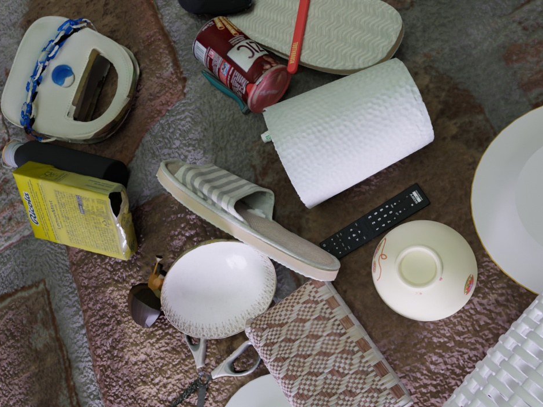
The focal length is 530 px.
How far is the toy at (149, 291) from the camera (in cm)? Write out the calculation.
Edges: (156, 255), (147, 327)
True size across the view ≈ 10.0 cm
Apparent size = √((156 - 147)² + (327 - 255)²) = 73 px
Distance = focal length · true size / apparent size = 530 · 10.0 / 73 = 72.6 cm
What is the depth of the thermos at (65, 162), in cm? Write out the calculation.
Edges: (3, 150), (129, 172)
True size across the view ≈ 19.7 cm
Apparent size = √((129 - 3)² + (172 - 150)²) = 128 px
Distance = focal length · true size / apparent size = 530 · 19.7 / 128 = 81.6 cm
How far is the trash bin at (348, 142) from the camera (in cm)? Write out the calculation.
Edges: (280, 160), (418, 88)
True size across the view ≈ 18.2 cm
Apparent size = √((418 - 280)² + (160 - 88)²) = 156 px
Distance = focal length · true size / apparent size = 530 · 18.2 / 156 = 61.8 cm
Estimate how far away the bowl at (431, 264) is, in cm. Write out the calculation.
Edges: (371, 270), (477, 270)
True size across the view ≈ 11.8 cm
Apparent size = 477 - 371 = 106 px
Distance = focal length · true size / apparent size = 530 · 11.8 / 106 = 59.0 cm
